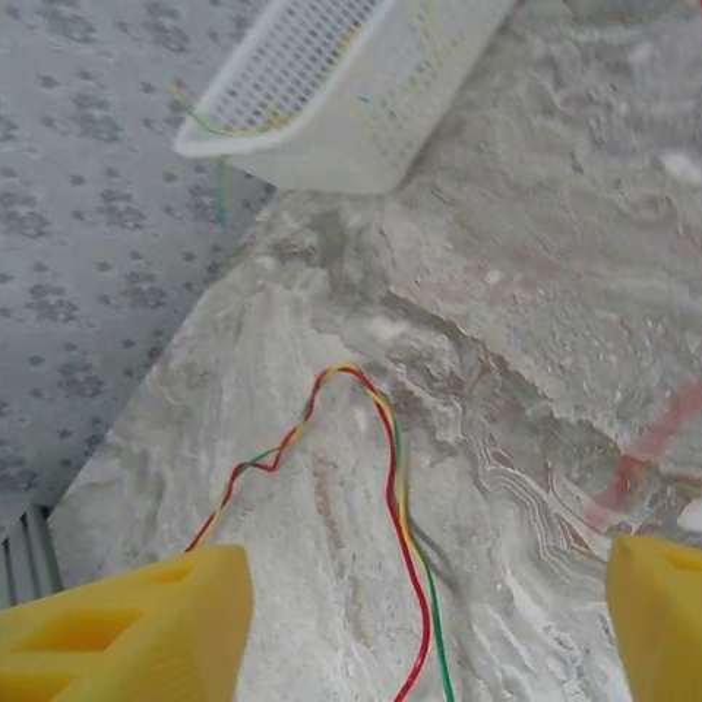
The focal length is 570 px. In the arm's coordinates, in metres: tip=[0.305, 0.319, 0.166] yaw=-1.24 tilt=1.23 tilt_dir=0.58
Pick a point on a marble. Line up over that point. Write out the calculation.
Marble: pixel (593, 244)
Spot straight below the gripper: (692, 692)
Error right in the image ~ 0.016 m (as if seen from straight overhead; perspective puts the point's pixel left of the landing spot)
Error up in the image ~ 0.203 m
Image right, in the arm's axes = (cos(yaw), sin(yaw)) = (cos(-1.24), sin(-1.24)) = (0.325, -0.946)
Image up, in the arm's axes = (-sin(yaw), cos(yaw)) = (0.946, 0.325)
Move = error right * image right + error up * image up = 0.016 * (0.325, -0.946) + 0.203 * (0.946, 0.325) = (0.197, 0.051) m
Goal = tip + move = (0.305, 0.319) + (0.197, 0.051) = (0.502, 0.370) m
Distance to move = sqrt(0.197**2 + 0.051**2) = 0.203 m
Lined up before moving (within 0.02 m)? 0.203 >= 0.02, so no
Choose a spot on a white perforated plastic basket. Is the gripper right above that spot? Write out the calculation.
White perforated plastic basket: pixel (350, 81)
Spot straight below the gripper: (692, 692)
Error right in the image ~ -0.074 m
Error up in the image ~ 0.331 m
Image right, in the arm's axes = (cos(yaw), sin(yaw)) = (cos(-1.24), sin(-1.24)) = (0.325, -0.946)
Image up, in the arm's axes = (-sin(yaw), cos(yaw)) = (0.946, 0.325)
Move = error right * image right + error up * image up = -0.074 * (0.325, -0.946) + 0.331 * (0.946, 0.325) = (0.289, 0.178) m
Goal = tip + move = (0.305, 0.319) + (0.289, 0.178) = (0.594, 0.497) m
Distance to move = sqrt(0.289**2 + 0.178**2) = 0.339 m
Lined up (within 0.02 m)? 0.339 >= 0.02, so no
